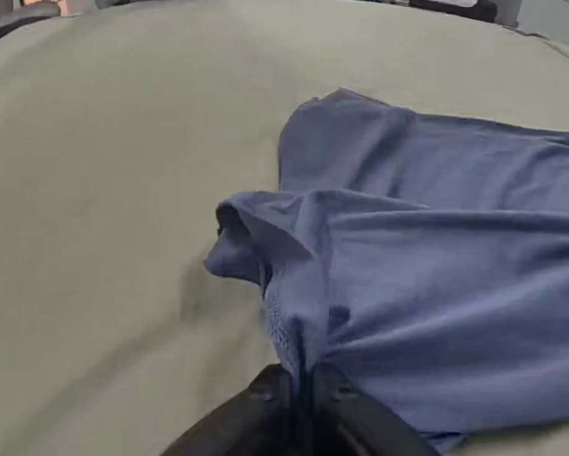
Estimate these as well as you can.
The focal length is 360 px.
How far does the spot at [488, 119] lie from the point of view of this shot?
34.4 cm

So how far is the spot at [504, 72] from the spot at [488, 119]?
22.9 cm

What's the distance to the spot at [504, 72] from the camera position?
47.6 cm

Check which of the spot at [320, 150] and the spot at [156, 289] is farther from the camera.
The spot at [320, 150]

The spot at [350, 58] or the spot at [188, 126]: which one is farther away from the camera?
The spot at [350, 58]

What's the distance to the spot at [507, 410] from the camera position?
13.4 cm

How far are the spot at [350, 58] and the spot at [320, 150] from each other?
25.8 cm

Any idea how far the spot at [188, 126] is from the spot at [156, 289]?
17.8 cm

